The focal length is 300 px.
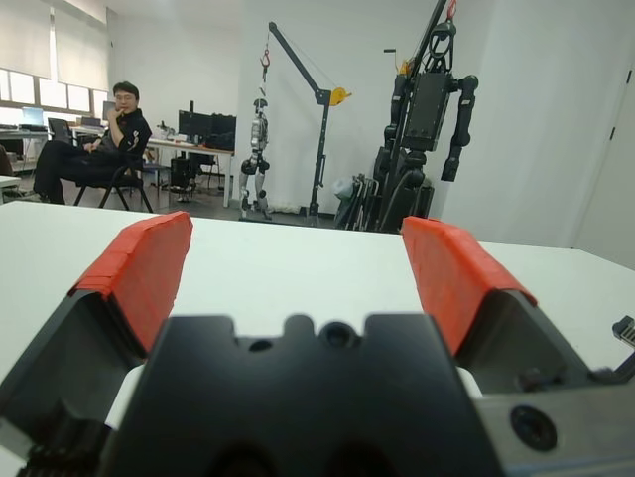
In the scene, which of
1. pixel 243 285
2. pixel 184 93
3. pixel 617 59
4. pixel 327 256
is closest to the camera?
pixel 243 285

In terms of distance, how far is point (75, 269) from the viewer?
347 mm

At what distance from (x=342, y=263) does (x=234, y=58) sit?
4.287 m

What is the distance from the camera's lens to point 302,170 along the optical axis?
10.200ft

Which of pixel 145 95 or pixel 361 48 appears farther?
pixel 145 95

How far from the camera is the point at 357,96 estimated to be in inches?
112.53

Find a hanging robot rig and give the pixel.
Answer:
(426,110)

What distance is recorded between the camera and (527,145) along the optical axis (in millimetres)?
2287

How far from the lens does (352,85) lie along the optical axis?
9.284 ft

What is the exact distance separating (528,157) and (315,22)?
2148 millimetres

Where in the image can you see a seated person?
(102,141)

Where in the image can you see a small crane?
(298,70)

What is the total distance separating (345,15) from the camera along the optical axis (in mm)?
2653

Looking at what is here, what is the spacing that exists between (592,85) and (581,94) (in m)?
0.100

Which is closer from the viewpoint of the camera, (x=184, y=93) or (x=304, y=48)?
(x=304, y=48)

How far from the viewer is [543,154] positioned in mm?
2294

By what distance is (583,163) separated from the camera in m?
2.284

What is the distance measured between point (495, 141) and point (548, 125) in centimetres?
38.7

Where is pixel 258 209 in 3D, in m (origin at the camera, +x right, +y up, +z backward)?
(-0.407, 0.415, -3.026)

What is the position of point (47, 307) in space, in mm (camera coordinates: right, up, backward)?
(-228, -52, -269)
